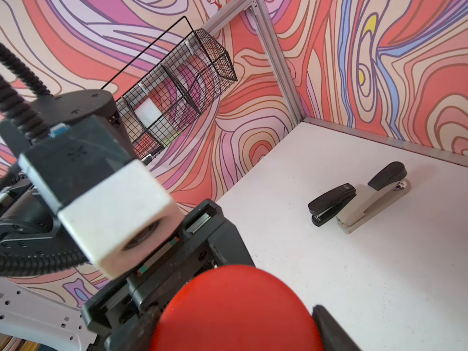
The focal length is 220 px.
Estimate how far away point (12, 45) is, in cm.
45.9
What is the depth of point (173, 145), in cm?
68.1
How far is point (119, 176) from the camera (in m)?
0.08
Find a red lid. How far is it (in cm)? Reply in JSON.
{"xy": [237, 334], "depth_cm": 7.5}
